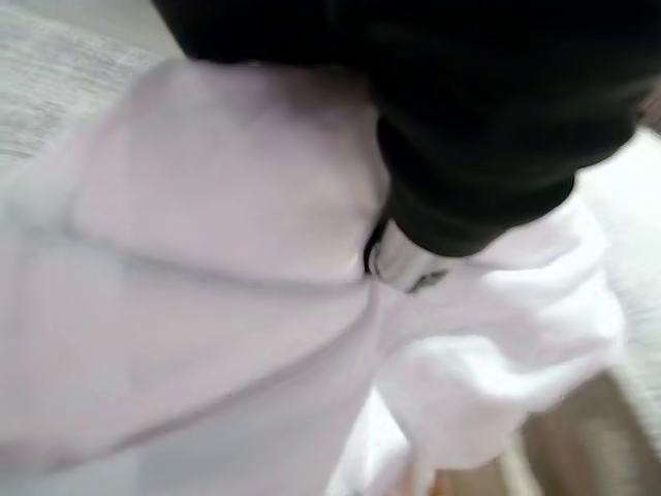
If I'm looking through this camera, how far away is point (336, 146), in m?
Estimated at 0.079 m.
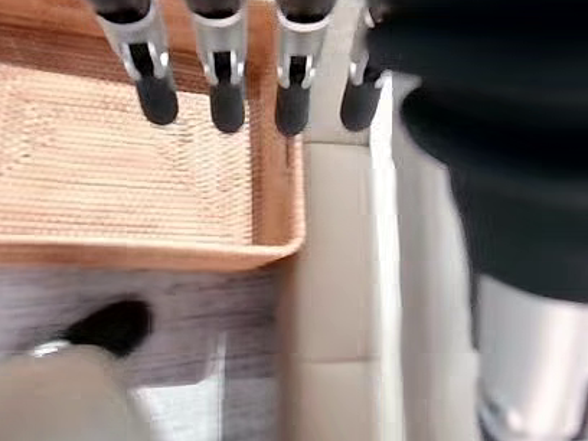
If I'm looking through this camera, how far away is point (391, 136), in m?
Estimated at 0.519 m.
